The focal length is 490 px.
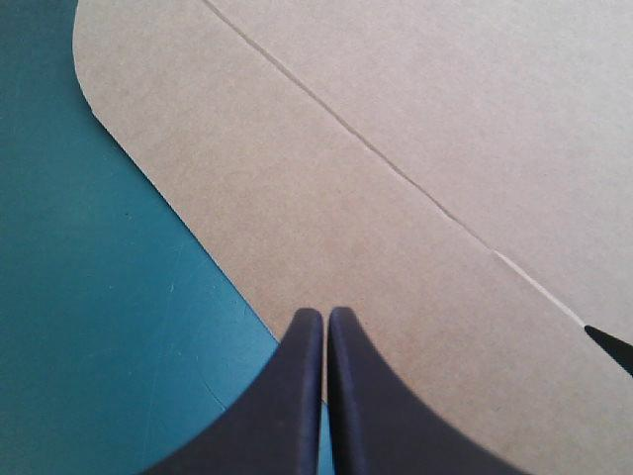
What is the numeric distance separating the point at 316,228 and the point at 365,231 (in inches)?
1.00

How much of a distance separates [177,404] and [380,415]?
17.1 cm

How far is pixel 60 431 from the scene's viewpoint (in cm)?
21.7

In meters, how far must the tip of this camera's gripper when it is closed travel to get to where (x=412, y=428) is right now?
0.054

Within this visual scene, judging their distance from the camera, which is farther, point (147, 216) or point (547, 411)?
point (147, 216)

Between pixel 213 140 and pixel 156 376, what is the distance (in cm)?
13.5

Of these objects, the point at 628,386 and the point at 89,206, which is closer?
the point at 628,386

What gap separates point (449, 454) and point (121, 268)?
0.736 ft

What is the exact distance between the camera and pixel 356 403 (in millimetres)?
78

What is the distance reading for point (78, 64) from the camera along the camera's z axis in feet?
1.074

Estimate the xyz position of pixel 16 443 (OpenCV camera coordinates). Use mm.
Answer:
(-131, 101, 215)

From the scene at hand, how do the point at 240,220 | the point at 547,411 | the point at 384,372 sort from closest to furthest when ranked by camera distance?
the point at 384,372, the point at 547,411, the point at 240,220

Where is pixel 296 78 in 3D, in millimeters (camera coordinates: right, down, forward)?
(-12, -87, 313)

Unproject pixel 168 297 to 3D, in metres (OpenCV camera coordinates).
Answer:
(-0.073, 0.041, 0.245)

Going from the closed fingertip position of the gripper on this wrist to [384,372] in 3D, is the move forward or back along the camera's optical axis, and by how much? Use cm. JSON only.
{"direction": "back", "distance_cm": 3.4}

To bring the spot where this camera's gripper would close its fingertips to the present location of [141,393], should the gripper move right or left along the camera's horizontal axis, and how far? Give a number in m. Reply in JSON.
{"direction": "left", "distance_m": 0.080}

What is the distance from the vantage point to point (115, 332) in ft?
0.780

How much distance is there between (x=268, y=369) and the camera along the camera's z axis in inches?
3.50

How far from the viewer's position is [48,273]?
25.5 cm

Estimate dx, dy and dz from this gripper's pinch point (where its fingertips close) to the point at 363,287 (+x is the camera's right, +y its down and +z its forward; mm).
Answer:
(22, 4, 117)

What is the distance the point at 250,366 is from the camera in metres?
0.227

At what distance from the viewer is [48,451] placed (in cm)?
21.3

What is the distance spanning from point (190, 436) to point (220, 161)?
0.477 feet

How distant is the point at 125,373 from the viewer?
0.748 ft

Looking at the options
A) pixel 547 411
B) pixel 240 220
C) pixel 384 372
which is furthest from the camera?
pixel 240 220

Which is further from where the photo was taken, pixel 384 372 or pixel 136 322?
pixel 136 322

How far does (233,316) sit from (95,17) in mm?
249
